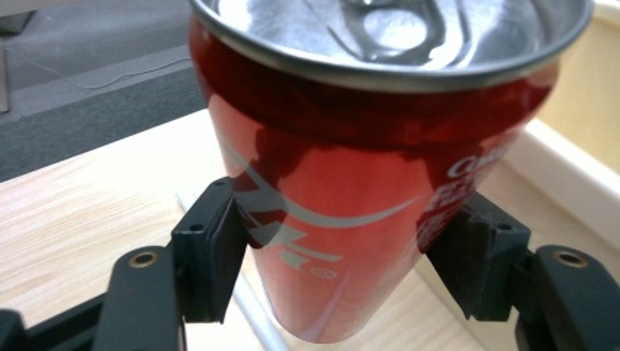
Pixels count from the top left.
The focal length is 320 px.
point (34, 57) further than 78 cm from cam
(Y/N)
Y
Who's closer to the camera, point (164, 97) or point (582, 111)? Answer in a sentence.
The nearer one is point (582, 111).
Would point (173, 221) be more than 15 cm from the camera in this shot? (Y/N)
Y
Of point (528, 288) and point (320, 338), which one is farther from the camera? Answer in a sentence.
Point (320, 338), it's more distant.
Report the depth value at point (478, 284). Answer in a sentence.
It's about 7.4 cm away.
